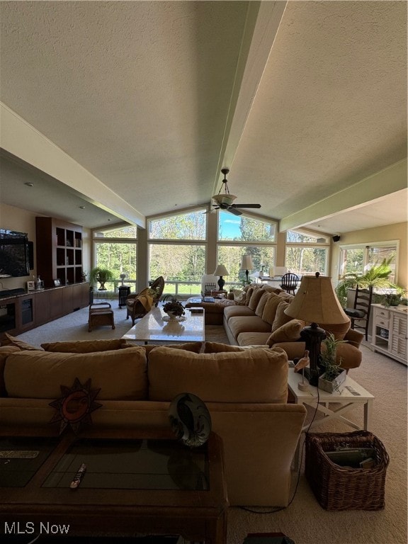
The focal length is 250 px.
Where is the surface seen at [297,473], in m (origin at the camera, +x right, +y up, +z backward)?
(0.65, -1.40, -1.74)

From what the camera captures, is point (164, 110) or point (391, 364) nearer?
point (164, 110)

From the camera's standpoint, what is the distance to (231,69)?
2221 mm

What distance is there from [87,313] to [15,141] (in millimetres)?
5051

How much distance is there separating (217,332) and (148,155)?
3.35 m

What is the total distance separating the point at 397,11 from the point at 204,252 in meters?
7.04

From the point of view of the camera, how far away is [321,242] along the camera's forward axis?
8.22m

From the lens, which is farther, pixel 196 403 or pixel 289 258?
pixel 289 258

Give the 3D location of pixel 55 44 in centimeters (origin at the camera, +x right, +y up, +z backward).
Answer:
(-98, 150, -165)

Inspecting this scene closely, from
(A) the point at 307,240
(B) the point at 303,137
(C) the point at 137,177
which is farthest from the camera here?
(A) the point at 307,240

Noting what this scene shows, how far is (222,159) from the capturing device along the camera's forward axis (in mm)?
4141

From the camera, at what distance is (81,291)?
7078 mm

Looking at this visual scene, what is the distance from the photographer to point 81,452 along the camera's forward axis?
1093 mm

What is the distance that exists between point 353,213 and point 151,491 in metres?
6.14

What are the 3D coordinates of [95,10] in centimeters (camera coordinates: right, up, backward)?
(-64, 155, -148)

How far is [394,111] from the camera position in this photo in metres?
2.36

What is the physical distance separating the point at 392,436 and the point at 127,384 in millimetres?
2320

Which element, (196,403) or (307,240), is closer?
(196,403)

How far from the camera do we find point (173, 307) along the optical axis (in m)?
3.85

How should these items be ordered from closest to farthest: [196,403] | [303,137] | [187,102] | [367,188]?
[196,403], [187,102], [303,137], [367,188]

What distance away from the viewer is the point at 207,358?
1417 mm

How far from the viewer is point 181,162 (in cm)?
440

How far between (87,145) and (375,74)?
2.96 meters
